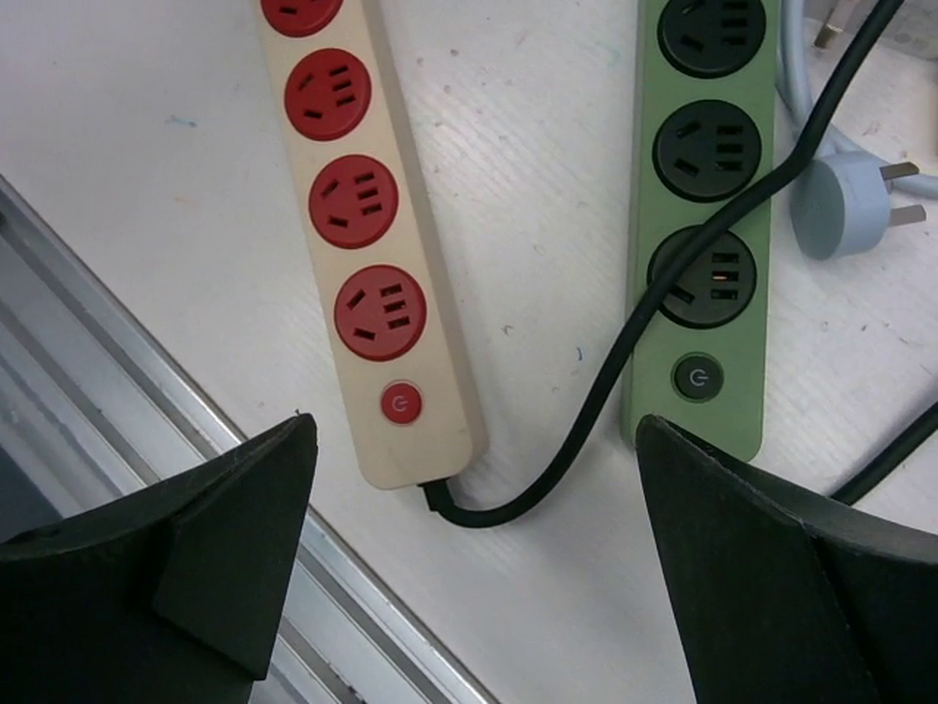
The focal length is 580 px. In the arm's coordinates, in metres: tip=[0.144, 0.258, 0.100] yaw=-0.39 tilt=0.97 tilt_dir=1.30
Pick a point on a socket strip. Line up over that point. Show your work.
Socket strip: pixel (396, 336)
Where the gripper would land: (515, 422)
Offset right in the image ≈ -0.040 m
Offset up in the image ≈ 0.032 m
Image right, in the arm's axes = (cos(yaw), sin(yaw)) = (cos(-0.39), sin(-0.39)) = (0.925, -0.380)
Image up, in the arm's axes = (-sin(yaw), cos(yaw)) = (0.380, 0.925)
Move = offset right × image right + offset up × image up = -0.040 × (0.925, -0.380) + 0.032 × (0.380, 0.925) = (-0.025, 0.045) m
Goal = tip + move = (0.144, 0.258) + (-0.025, 0.045) = (0.119, 0.303) m
Length of the move = √((-0.025)² + 0.045²) = 0.051 m
Lined up already (within 0.02 m)? 0.051 ≥ 0.02, so no
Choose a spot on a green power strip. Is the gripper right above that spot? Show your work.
Green power strip: pixel (705, 131)
Where the gripper would land: (515, 422)
Offset right in the image ≈ 0.072 m
Offset up in the image ≈ 0.102 m
Image right, in the arm's axes = (cos(yaw), sin(yaw)) = (cos(-0.39), sin(-0.39)) = (0.925, -0.380)
Image up, in the arm's axes = (-sin(yaw), cos(yaw)) = (0.380, 0.925)
Move = offset right × image right + offset up × image up = 0.072 × (0.925, -0.380) + 0.102 × (0.380, 0.925) = (0.105, 0.067) m
Goal = tip + move = (0.144, 0.258) + (0.105, 0.067) = (0.249, 0.325) m
Length of the move = √(0.105² + 0.067²) = 0.125 m
Lined up (within 0.02 m)? 0.125 ≥ 0.02, so no
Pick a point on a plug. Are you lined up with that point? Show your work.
Plug: pixel (842, 209)
Where the gripper would land: (515, 422)
Offset right in the image ≈ 0.114 m
Offset up in the image ≈ 0.071 m
Image right, in the arm's axes = (cos(yaw), sin(yaw)) = (cos(-0.39), sin(-0.39)) = (0.925, -0.380)
Image up, in the arm's axes = (-sin(yaw), cos(yaw)) = (0.380, 0.925)
Move = offset right × image right + offset up × image up = 0.114 × (0.925, -0.380) + 0.071 × (0.380, 0.925) = (0.132, 0.022) m
Goal = tip + move = (0.144, 0.258) + (0.132, 0.022) = (0.276, 0.280) m
Length of the move = √(0.132² + 0.022²) = 0.134 m
Lined up (within 0.02 m)? 0.134 ≥ 0.02, so no
